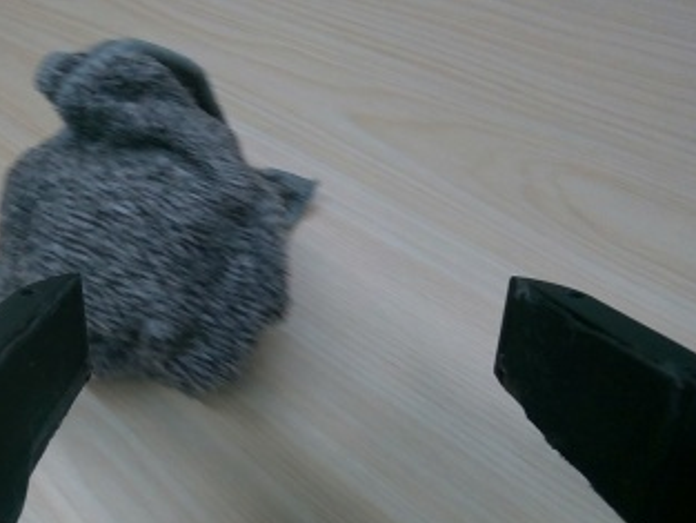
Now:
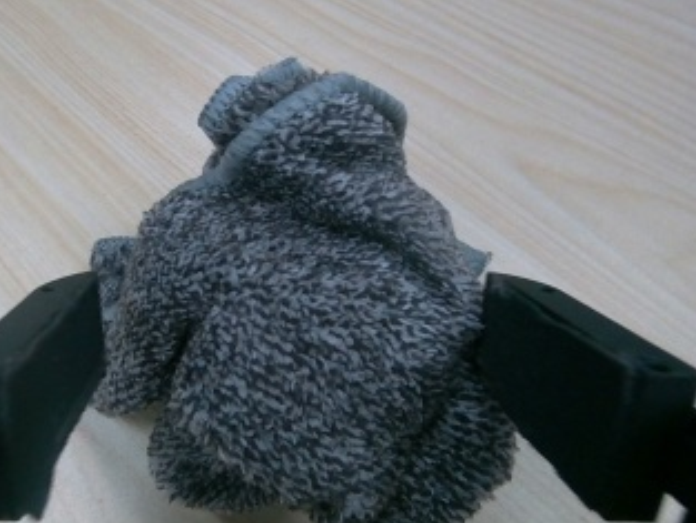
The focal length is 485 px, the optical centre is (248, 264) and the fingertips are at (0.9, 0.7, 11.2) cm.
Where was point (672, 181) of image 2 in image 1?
[473, 112]
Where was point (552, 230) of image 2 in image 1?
[377, 160]
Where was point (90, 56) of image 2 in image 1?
[4, 84]
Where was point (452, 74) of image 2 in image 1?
[300, 57]
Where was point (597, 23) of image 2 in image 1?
[417, 5]
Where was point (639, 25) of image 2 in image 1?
[451, 3]
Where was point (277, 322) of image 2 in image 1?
[81, 201]
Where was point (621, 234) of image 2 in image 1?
[432, 156]
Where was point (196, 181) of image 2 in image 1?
[52, 139]
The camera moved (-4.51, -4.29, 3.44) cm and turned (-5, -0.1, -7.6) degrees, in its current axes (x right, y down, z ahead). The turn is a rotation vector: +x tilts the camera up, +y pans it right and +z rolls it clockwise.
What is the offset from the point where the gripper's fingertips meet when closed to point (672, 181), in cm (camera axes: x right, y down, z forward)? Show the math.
Match in image 1: (473, 112)
Lens distortion: small
Without the rotation = (473, 112) rotated by (5, 0.1, 7.6) degrees = (502, 97)
Shift in x = 502 − 672 = -170 px
Pixels from centre = 502 − 248 = 254 px
Depth = (focal length × move right − pixels from centre × move ahead) ÷ shift = (485 × (-4.51) − 254 × 3.44) ÷ (-170) = (-2187.35 − 873.76) ÷ (-170) = -3061.11 ÷ (-170) = 18.0 cm
Right of the camera ≈ 15.9 cm
Down from the camera ≈ -3.1 cm
From the fingertips = (right, down, depth) − fingertips = (15.9, -3.1, 18.0) − (0.9, 0.7, 11.2) = (15.0, -3.8, 6.8) cm
If I closed now, would that point be between the fingertips? no
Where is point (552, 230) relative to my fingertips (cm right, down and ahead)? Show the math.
Match in image 1: (377, 160)
Lens distortion: small
Without the rotation = (377, 160) rotated by (5, 0.1, 7.6) degrees = (396, 133)
Shift in x = 396 − 552 = -156 px
Pixels from centre = 396 − 248 = 148 px
Depth = (focal length × move right − pixels from centre × move ahead) ÷ shift = (485 × (-4.51) − 148 × 3.44) ÷ (-156) = (-2187.35 − 509.12) ÷ (-156) = -2696.47 ÷ (-156) = 17.3 cm
Right of the camera ≈ 11.0 cm
Down from the camera ≈ -1.2 cm
From the fingertips = (right, down, depth) − fingertips = (11.0, -1.2, 17.3) − (0.9, 0.7, 11.2) = (10.1, -1.9, 6.1) cm
If I closed now, would that point be between the fingertips? no
